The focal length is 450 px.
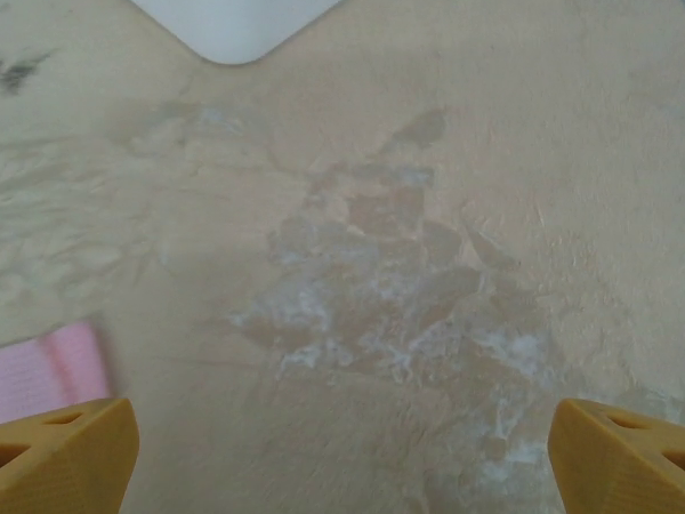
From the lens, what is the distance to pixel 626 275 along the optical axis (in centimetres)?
16.5

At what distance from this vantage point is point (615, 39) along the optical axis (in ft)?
0.704

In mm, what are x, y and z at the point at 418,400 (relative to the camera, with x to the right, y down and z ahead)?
(23, 44, 138)

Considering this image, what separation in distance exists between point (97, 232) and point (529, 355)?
5.81 inches

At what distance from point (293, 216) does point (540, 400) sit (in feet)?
0.331

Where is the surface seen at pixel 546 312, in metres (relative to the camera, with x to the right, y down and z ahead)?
(0.070, 0.019, 0.155)

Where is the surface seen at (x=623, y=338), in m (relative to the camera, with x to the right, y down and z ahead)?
(0.098, 0.028, 0.155)

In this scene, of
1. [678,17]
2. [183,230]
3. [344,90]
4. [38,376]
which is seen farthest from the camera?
[678,17]

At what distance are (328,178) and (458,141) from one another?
2.20 inches

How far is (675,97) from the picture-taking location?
20.4 centimetres

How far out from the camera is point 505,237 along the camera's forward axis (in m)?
0.165

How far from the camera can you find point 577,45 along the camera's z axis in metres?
0.209

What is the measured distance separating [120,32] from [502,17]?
16.9 cm

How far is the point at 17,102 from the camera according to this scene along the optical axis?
6.32 inches

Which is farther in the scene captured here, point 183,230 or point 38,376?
point 183,230

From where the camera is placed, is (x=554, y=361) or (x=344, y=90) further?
(x=344, y=90)

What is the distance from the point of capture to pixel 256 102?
0.569 ft

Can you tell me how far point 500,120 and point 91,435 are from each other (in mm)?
176

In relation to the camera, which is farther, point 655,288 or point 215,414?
point 655,288

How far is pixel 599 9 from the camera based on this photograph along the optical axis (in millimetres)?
221

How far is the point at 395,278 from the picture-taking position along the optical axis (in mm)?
153

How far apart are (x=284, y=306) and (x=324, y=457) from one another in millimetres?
46

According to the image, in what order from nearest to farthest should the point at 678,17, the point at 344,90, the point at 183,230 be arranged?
the point at 183,230
the point at 344,90
the point at 678,17
